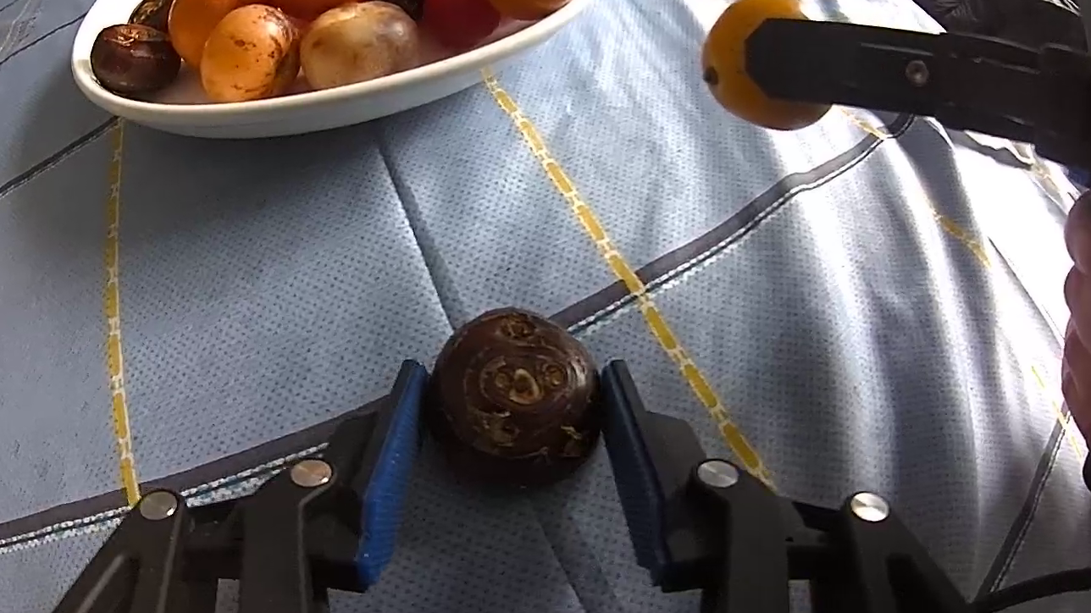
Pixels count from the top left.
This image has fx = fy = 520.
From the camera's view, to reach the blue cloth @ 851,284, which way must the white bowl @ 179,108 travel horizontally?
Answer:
right
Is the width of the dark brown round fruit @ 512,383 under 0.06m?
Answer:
yes
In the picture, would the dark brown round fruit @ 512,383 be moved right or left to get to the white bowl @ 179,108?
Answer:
left
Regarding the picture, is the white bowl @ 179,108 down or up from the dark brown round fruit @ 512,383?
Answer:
up
